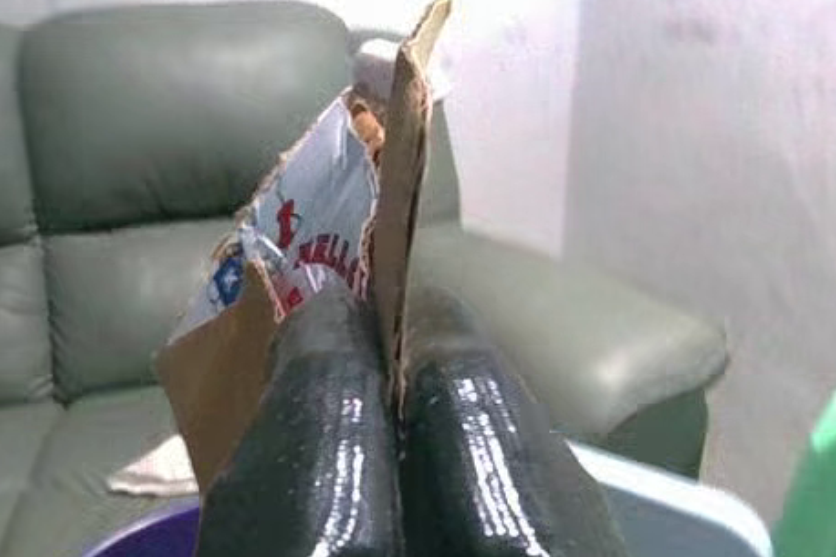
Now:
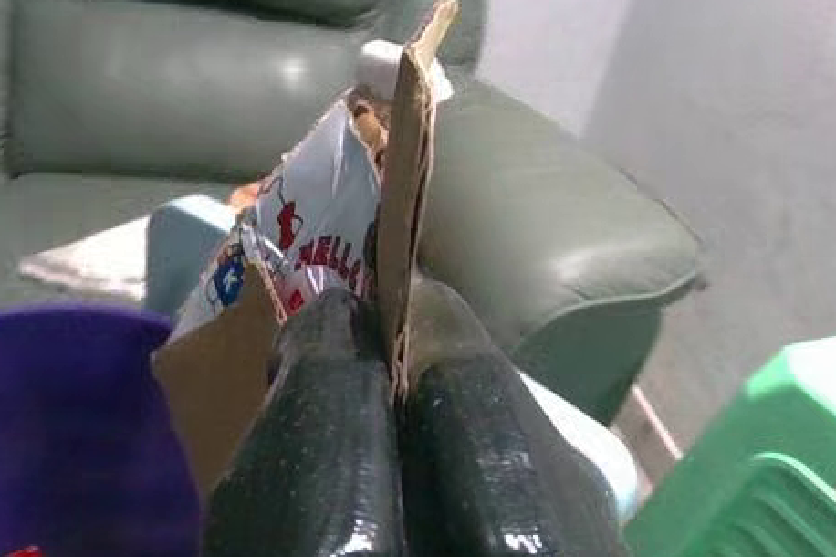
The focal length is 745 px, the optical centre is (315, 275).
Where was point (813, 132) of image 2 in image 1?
[772, 213]
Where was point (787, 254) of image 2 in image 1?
[788, 323]
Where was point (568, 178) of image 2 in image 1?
[582, 297]
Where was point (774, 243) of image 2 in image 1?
[773, 315]
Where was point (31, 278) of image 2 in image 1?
[122, 493]
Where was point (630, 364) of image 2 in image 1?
[691, 451]
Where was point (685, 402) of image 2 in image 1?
[741, 483]
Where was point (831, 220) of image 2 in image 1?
[816, 284]
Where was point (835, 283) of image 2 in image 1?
out of view
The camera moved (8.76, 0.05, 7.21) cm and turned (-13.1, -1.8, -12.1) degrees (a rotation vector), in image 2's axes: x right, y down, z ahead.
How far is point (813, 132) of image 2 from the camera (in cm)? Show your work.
Same point in image 1: (772, 213)
Lens distortion: small
Without the rotation = (772, 213) rotated by (13.1, 1.8, 12.1) degrees = (841, 141)
Parallax in x = 841 - 813 = 28 px
Pixels from centre = 841 - 315 = 526 px
Depth = (focal length * move right - pixels from centre * move ahead) / parallax = (745 * 8.76 - 526 * 7.21) / 28 = (6526.2 - 3792.46) / 28 = 2733.74 / 28 = 97.6 cm
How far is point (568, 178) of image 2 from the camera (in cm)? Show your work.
Same point in image 1: (582, 297)
Lens distortion: small
Without the rotation = (582, 297) rotated by (13.1, 1.8, 12.1) degrees = (619, 185)
Parallax in x = 619 - 568 = 51 px
Pixels from centre = 619 - 315 = 304 px
Depth = (focal length * move right - pixels from centre * move ahead) / parallax = (745 * 8.76 - 304 * 7.21) / 51 = (6526.2 - 2191.84) / 51 = 4334.36 / 51 = 85.0 cm
